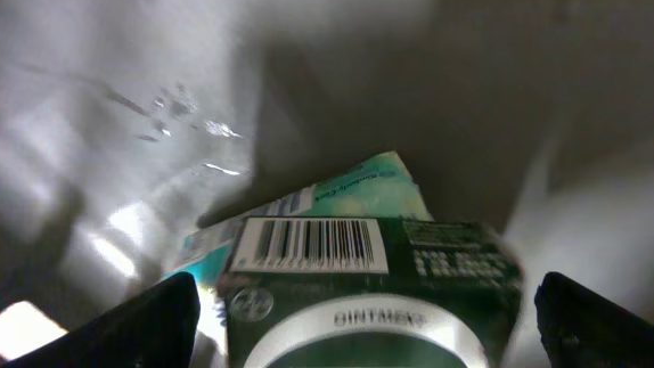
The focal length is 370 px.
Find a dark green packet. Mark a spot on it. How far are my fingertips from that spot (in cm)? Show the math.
Where the fingertips would meet: pixel (360, 294), depth ≈ 9.5 cm
Dark green packet: pixel (352, 292), depth ≈ 7.3 cm
Ahead = object depth − fingertip depth = 7.3 − 9.5 = -2.2 cm
Right of the fingertips ≈ -0.1 cm
Down from the fingertips ≈ -0.8 cm
Total distance = √(ahead² + right² + down²) = √((-2.2)² + (-0.1)² + (-0.8)²) = 2.3 cm
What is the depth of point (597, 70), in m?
0.107
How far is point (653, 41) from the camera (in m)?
0.105
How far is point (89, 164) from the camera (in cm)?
11.5
